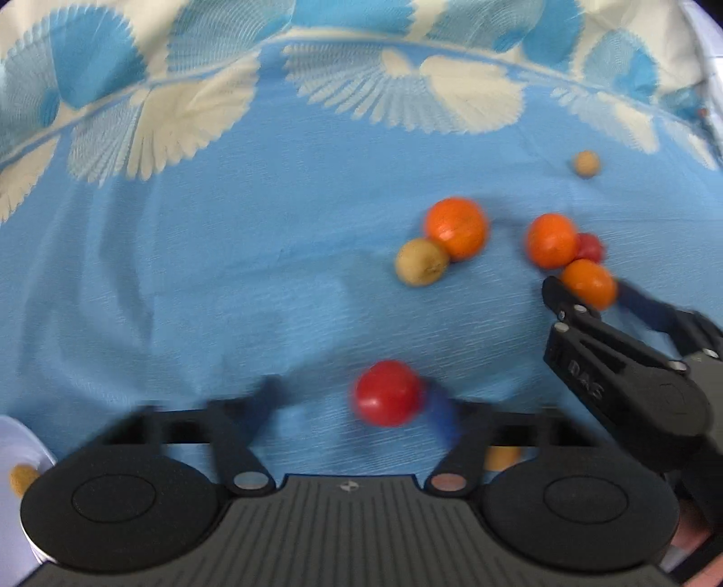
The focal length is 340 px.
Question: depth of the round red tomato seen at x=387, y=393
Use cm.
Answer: 13.9 cm, roughly.

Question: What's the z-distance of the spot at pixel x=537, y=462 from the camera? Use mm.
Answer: The depth is 60 mm.

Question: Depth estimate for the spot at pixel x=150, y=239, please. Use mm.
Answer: Around 199 mm.

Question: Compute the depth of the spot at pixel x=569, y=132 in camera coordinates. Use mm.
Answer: Roughly 272 mm.

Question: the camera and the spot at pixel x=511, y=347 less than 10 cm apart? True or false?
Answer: False

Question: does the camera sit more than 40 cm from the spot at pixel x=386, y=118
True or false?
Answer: False

